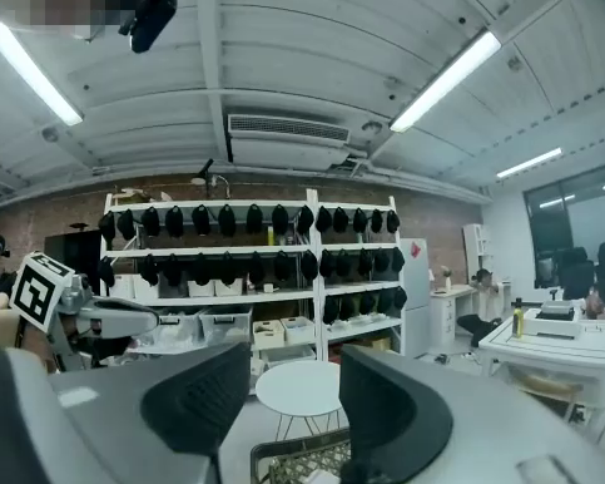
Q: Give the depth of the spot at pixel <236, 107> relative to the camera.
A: approximately 1.63 meters
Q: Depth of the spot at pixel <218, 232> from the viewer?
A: approximately 2.09 meters
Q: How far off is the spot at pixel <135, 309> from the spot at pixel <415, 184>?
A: approximately 3.38 meters
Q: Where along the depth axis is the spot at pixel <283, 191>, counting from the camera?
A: approximately 2.40 meters
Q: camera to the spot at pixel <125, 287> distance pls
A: approximately 1.23 meters
